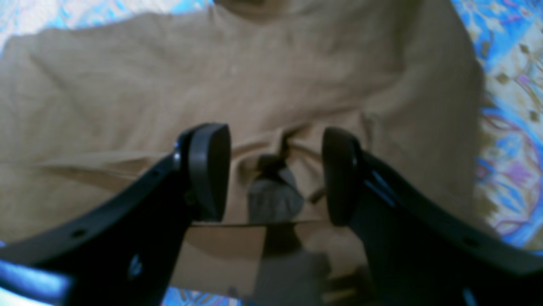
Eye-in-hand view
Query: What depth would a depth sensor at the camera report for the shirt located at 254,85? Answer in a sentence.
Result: In camera coordinates, the shirt located at 254,85 has a depth of 204 millimeters.
